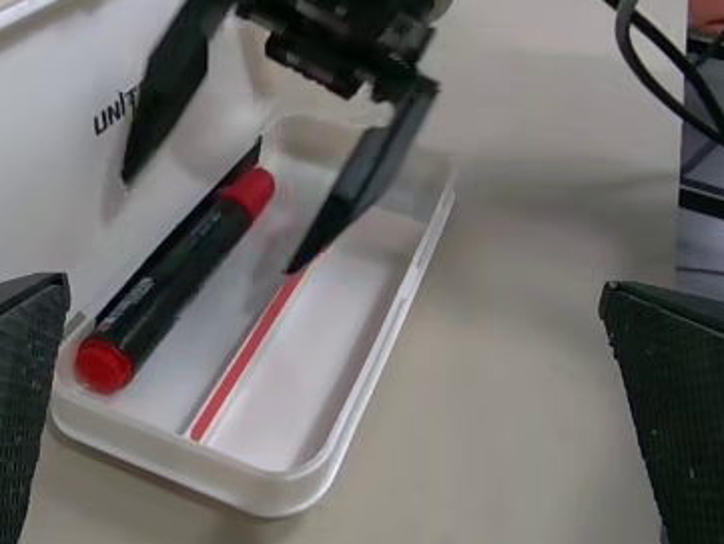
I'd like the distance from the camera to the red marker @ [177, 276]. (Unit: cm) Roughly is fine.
26 centimeters.
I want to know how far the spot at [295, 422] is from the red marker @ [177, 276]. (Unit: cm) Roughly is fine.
6 centimeters.
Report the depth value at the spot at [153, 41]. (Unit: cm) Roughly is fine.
27 centimeters.
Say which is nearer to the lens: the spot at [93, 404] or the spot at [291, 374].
The spot at [93, 404].
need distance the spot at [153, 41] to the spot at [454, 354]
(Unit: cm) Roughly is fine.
15 centimeters.
